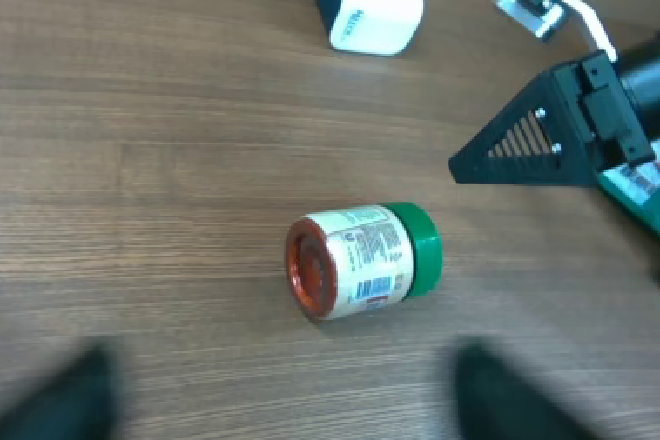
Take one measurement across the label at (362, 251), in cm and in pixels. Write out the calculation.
Real span ~ 6.2 cm
Edge pixels: (355, 208), (372, 307)
Apparent span = sqrt((372 - 355)**2 + (307 - 208)**2) = 100 px
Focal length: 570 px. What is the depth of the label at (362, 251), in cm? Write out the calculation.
Depth = focal length * real span / apparent span = 570 * 6.2 / 100 = 35.3 cm
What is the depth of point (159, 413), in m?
0.308
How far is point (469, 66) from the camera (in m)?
0.609
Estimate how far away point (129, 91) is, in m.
0.425
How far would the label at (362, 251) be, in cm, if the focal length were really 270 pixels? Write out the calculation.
Depth = focal length * real span / apparent span = 270 * 6.2 / 100 = 16.7 cm
